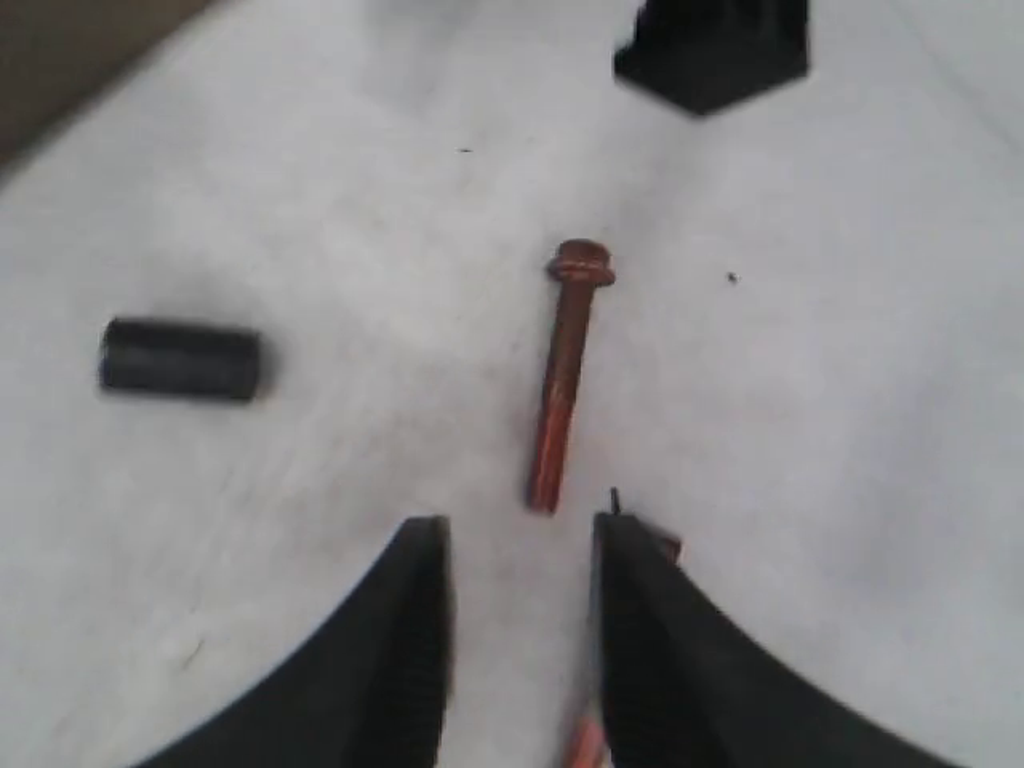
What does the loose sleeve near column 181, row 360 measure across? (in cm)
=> 1.8 centimeters
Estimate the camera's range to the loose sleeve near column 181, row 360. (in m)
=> 0.190 meters
